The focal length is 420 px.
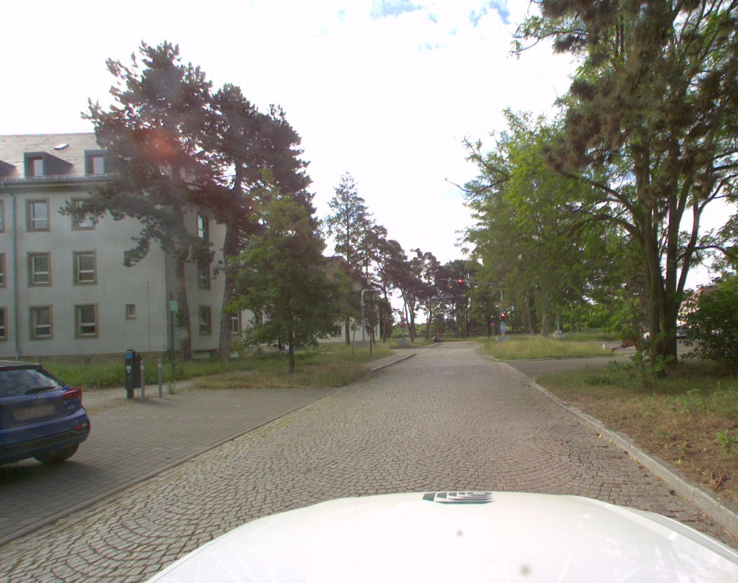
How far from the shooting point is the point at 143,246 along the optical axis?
29.1 metres

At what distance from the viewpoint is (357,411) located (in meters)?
8.95

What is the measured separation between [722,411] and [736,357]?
5.85 m

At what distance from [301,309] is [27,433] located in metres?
11.4

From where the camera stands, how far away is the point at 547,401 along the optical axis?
8.96 m

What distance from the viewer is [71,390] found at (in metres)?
6.60

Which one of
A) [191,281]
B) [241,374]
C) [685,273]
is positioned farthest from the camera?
[191,281]

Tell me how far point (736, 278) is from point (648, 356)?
16.5 ft

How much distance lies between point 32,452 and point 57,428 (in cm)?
39

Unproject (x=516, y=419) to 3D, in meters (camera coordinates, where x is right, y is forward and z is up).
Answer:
(2.65, 7.03, -2.26)

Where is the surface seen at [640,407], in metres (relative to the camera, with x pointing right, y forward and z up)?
(4.26, 5.82, -1.77)

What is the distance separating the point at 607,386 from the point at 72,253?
33.6 m

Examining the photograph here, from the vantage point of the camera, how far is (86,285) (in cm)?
3151

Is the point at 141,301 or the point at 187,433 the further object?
the point at 141,301

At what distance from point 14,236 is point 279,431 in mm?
32969

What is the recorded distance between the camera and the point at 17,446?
18.5 feet

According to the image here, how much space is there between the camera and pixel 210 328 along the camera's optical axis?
34.9 meters

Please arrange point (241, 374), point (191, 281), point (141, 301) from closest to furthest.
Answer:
point (241, 374) < point (141, 301) < point (191, 281)

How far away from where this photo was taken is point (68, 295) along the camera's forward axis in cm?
3183

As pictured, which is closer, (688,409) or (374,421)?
(688,409)

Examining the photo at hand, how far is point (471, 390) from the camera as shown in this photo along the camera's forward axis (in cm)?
1094

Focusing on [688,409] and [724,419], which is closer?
[724,419]

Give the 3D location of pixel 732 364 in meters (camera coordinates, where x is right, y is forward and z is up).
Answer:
(9.11, 8.95, -1.76)
